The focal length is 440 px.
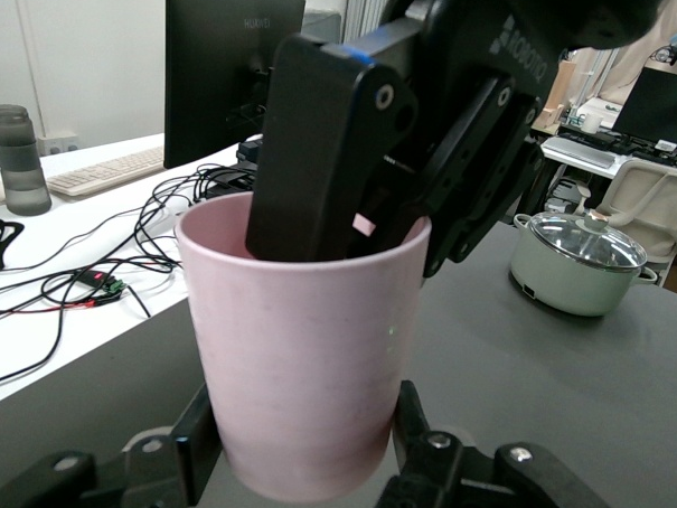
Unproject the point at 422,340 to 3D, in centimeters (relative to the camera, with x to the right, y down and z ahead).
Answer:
(15.1, 15.6, 77.9)

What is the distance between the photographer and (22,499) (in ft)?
0.302

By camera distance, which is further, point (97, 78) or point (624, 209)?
point (97, 78)

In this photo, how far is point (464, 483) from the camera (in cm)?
10.4

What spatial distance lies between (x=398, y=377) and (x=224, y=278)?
0.061 meters

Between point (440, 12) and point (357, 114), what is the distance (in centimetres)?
4.7

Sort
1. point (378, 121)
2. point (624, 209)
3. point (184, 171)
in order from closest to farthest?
point (378, 121)
point (184, 171)
point (624, 209)

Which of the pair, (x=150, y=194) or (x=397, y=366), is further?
(x=150, y=194)

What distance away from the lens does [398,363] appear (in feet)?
0.389

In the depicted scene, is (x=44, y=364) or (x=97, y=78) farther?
(x=97, y=78)

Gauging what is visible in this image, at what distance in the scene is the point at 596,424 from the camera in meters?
0.684

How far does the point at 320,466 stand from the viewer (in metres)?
0.120

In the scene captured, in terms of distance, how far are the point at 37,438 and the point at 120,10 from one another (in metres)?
2.264

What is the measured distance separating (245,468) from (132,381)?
55.7 centimetres

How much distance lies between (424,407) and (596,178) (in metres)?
1.867

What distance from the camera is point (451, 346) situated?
0.778 metres

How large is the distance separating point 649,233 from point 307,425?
2.164m

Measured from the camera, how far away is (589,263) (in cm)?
84.4

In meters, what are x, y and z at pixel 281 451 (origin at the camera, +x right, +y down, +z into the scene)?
(-0.015, 0.053, 0.116)

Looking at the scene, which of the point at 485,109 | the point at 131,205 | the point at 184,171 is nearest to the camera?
the point at 485,109

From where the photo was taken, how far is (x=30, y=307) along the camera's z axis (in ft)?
2.276

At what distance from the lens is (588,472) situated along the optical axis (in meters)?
0.606

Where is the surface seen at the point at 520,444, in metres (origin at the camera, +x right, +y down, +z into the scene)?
(0.046, 0.048, 0.107)
